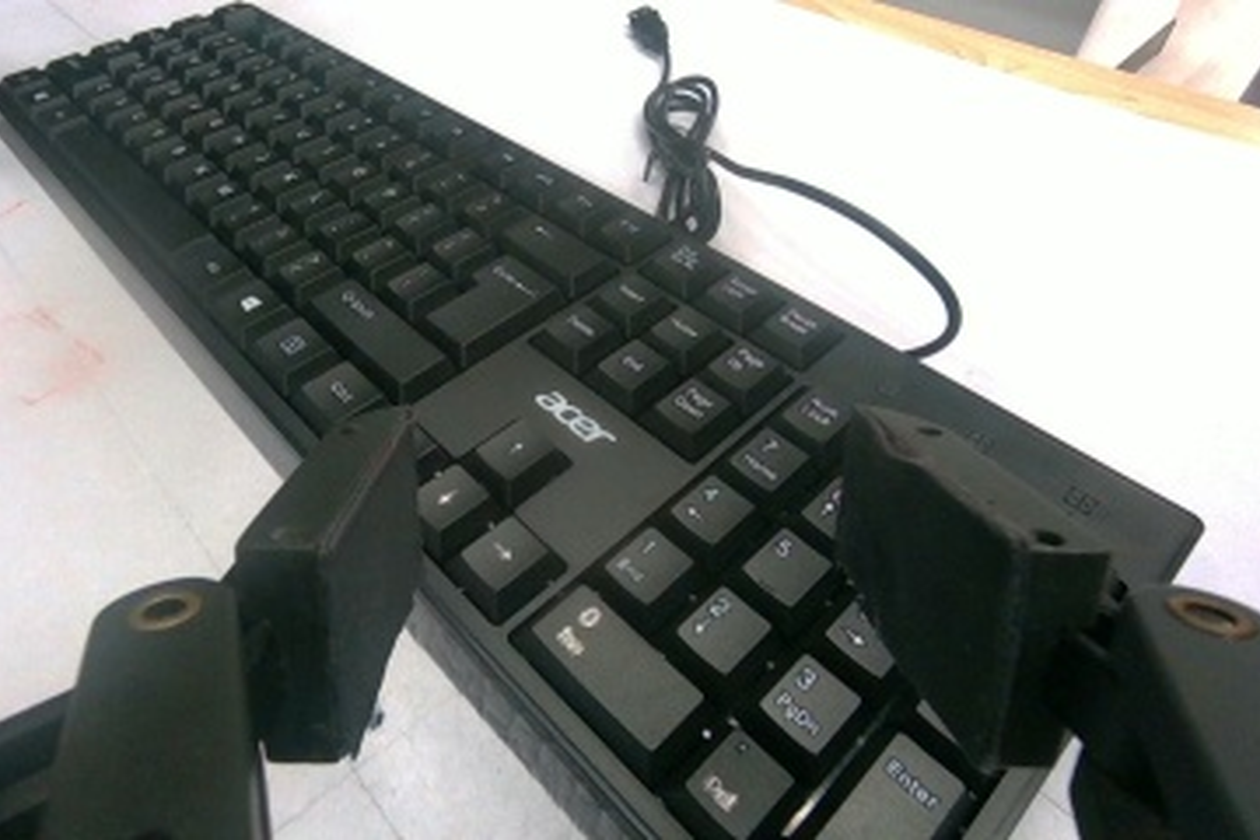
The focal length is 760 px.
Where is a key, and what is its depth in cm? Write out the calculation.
Location: (603, 666)
Edge pixels: (547, 612), (683, 748)
Apparent size = sqrt((683 - 547)**2 + (748 - 612)**2) = 192 px
Physical size ~ 3.4 cm
Depth = focal length * physical size / apparent size = 760 * 3.4 / 192 = 13.5 cm
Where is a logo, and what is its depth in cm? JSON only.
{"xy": [582, 425], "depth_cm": 18.1}
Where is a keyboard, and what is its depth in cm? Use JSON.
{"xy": [390, 264], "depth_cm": 21.8}
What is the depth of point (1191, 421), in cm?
20.5
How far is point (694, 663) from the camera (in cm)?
14.0
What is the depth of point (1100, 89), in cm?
35.0
